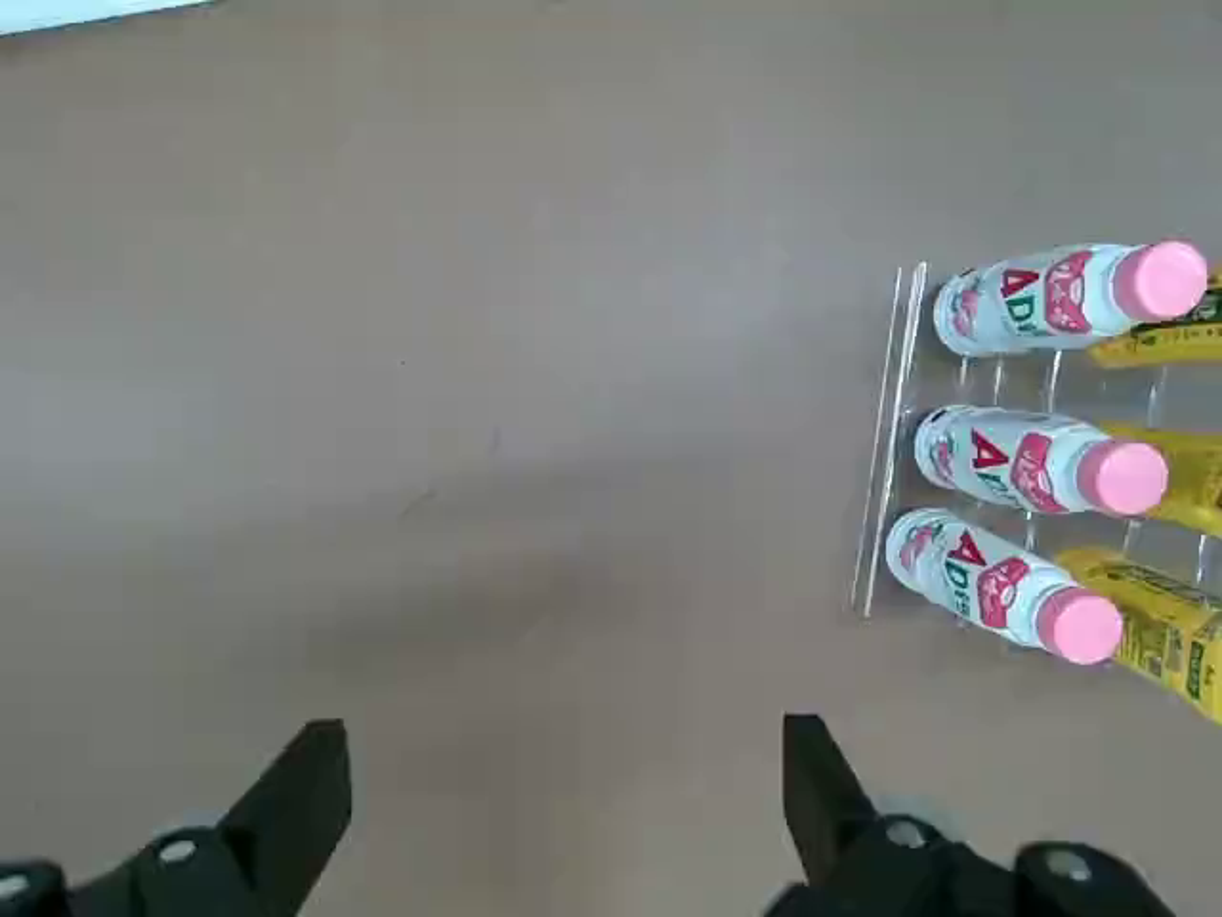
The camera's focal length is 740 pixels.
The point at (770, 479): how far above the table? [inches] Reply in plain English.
The point at (770, 479) is 0.0 inches above the table.
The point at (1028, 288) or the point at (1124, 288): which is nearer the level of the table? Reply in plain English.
The one that's lower is the point at (1028, 288).
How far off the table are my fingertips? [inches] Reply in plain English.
The tool tip's height over the table is 18.2 inches.
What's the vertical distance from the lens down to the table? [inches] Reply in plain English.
The lens's height over the table is 24.0 inches.
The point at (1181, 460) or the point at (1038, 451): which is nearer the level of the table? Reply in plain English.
The one that's lower is the point at (1181, 460).
